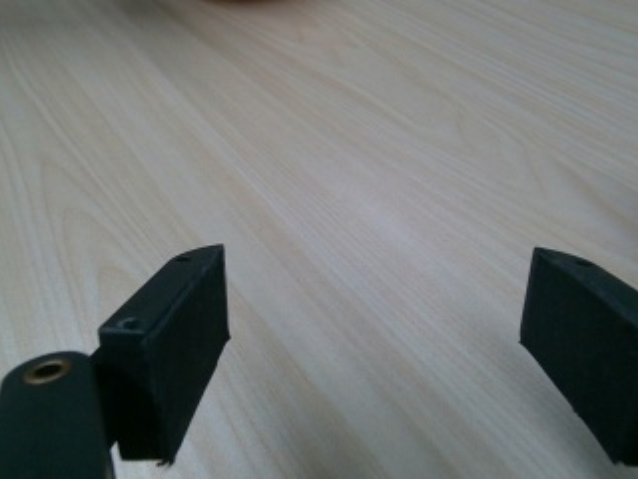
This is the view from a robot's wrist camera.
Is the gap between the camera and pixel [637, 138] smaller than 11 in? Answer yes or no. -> yes
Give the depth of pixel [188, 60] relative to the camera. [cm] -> 27.4 cm
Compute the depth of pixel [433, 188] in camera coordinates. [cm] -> 19.1 cm
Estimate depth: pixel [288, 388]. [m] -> 0.139 m
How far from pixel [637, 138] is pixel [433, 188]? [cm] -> 10.8 cm
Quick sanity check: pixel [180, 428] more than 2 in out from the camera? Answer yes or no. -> yes
